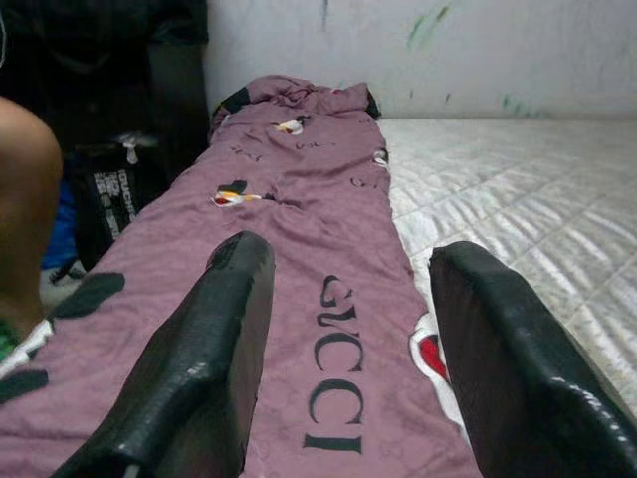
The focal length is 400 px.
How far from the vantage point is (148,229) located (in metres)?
0.618

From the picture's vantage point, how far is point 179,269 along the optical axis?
504mm

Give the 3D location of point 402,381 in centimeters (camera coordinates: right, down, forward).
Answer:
(6.7, 11.5, 31.9)

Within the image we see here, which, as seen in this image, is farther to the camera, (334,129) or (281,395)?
(334,129)

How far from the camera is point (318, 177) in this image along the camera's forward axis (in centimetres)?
74.4

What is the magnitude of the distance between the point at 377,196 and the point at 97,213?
86.2 centimetres

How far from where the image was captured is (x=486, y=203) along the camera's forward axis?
28.02 inches

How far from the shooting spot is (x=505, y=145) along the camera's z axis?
103.6 cm

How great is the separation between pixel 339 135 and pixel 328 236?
1.736ft

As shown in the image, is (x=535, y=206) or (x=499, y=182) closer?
(x=535, y=206)

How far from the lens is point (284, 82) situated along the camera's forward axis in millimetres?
1291

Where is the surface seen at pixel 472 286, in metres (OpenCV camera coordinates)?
(0.029, 0.009, 0.075)

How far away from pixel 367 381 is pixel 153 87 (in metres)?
0.964

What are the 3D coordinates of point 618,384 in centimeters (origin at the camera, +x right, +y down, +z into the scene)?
(26.4, 13.1, 35.6)

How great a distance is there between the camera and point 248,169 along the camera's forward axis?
32.32 inches

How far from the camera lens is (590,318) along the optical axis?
0.434m

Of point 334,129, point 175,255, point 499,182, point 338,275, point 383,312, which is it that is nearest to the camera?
point 383,312

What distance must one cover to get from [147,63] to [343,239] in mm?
762

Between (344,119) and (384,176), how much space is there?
0.421 m

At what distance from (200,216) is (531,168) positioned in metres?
0.697

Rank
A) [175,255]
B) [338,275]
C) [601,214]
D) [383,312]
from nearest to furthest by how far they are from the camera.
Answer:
[383,312]
[338,275]
[175,255]
[601,214]

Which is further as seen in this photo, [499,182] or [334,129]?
[334,129]

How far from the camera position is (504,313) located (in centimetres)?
6.6
